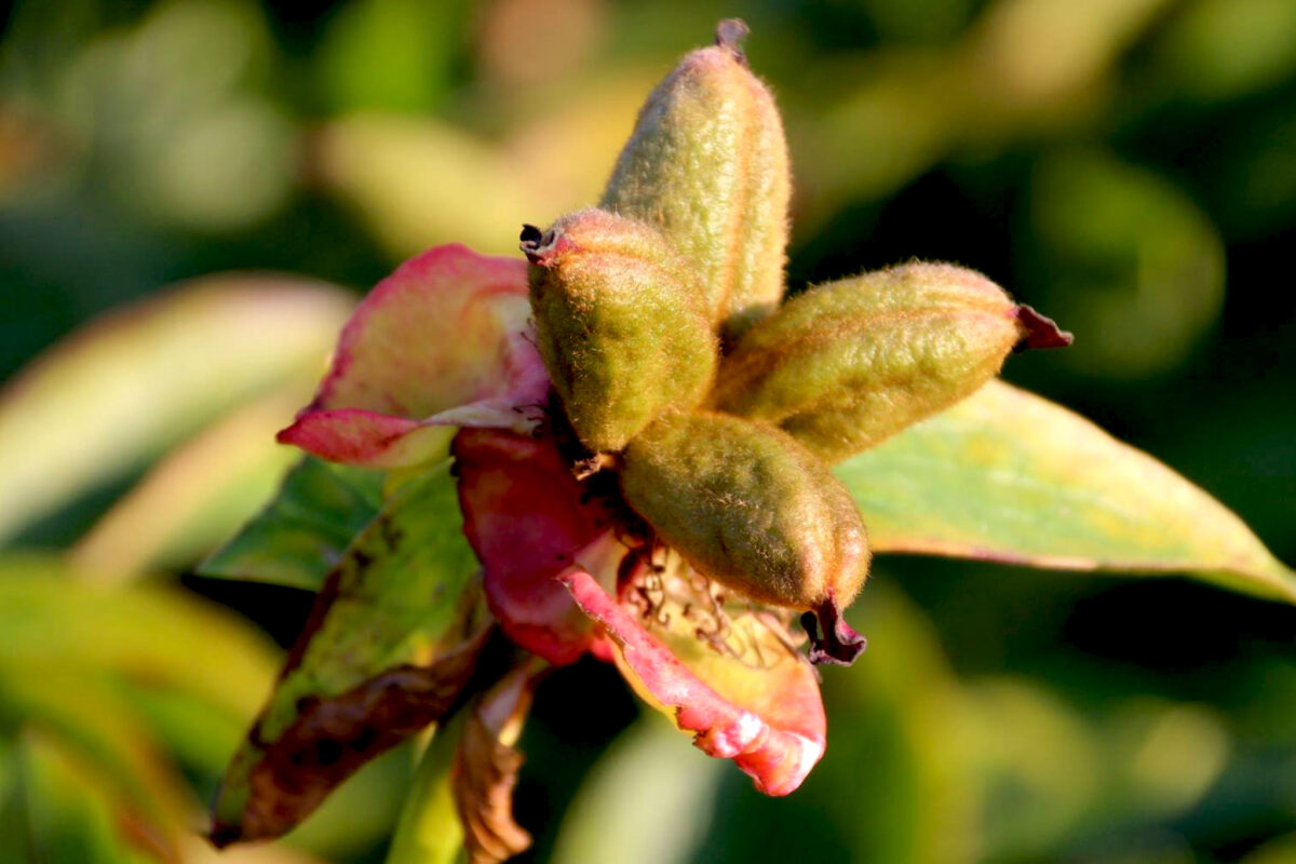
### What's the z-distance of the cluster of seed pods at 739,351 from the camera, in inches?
7.5

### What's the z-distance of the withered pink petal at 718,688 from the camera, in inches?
7.6

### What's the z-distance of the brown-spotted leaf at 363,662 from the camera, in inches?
7.8

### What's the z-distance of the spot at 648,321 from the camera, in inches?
6.9

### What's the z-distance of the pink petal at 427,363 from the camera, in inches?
8.0

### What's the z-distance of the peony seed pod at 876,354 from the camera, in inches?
7.3

